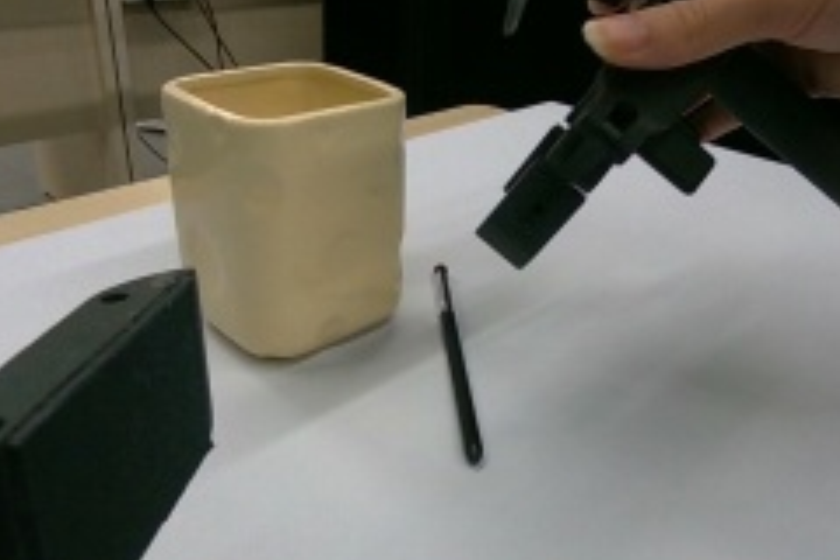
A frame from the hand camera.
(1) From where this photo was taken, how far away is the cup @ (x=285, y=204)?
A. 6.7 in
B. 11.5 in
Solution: B
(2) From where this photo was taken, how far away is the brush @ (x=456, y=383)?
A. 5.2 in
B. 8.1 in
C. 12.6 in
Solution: C
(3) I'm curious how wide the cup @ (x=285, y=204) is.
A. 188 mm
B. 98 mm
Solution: B
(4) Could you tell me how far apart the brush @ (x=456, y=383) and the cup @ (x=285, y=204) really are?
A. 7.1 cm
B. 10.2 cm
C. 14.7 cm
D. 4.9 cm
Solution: B
